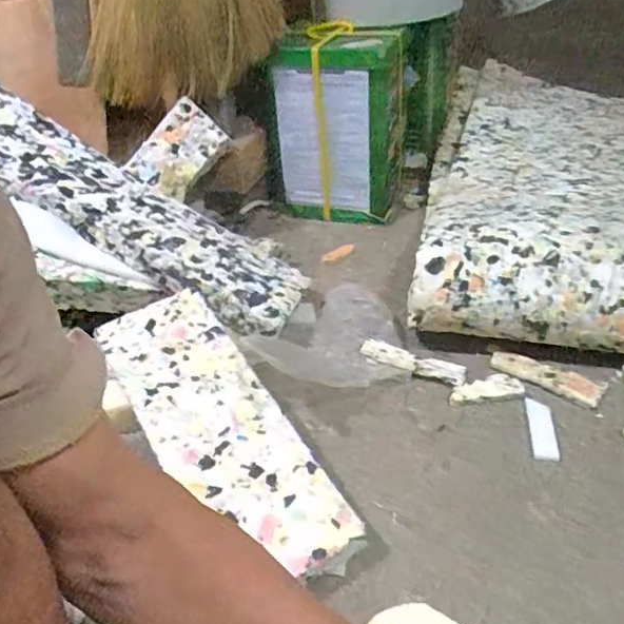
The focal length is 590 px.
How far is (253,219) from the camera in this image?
3.884 feet

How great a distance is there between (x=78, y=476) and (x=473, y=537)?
1.515 feet

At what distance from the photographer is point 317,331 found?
0.909 metres

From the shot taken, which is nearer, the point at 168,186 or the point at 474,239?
the point at 474,239

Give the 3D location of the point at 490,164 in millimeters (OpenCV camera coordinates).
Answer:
(347, -285, 1144)

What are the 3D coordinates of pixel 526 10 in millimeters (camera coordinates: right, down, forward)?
(565, -795, 1549)

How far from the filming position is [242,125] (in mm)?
1162

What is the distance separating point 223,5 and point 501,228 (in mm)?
582

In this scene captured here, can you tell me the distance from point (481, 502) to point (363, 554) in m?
0.145

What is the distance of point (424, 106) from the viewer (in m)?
1.305

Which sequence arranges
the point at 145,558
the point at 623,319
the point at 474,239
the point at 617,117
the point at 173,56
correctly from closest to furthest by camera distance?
1. the point at 145,558
2. the point at 623,319
3. the point at 474,239
4. the point at 173,56
5. the point at 617,117

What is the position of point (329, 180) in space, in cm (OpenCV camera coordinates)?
(3.5, -26.4, 118.9)

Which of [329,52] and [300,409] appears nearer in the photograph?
[300,409]

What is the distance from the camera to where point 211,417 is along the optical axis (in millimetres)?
678

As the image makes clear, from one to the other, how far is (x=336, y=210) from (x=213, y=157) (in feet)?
0.962

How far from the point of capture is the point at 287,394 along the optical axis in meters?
0.794

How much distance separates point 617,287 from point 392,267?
38.2 cm

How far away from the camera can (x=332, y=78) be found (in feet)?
3.445

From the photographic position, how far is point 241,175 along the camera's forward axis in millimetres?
1175

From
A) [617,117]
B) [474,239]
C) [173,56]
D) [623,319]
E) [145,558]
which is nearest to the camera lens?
[145,558]

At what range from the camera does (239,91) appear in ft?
3.687

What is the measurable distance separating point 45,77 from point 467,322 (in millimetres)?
836
